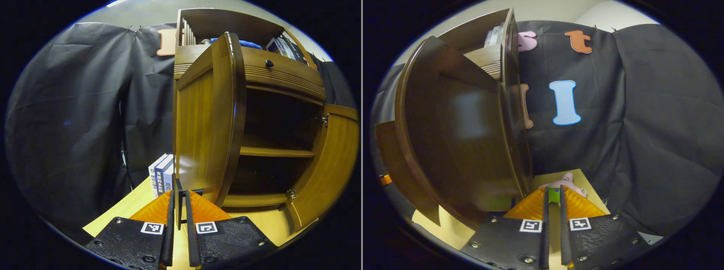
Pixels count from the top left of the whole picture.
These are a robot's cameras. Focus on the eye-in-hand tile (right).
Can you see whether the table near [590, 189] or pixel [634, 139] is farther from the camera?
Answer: Pixel [634, 139]
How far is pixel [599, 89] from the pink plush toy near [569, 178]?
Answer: 640 mm
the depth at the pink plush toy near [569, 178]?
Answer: 598 mm
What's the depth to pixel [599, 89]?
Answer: 654 mm
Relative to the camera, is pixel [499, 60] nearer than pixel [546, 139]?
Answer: Yes
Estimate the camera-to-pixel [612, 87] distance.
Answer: 650 mm
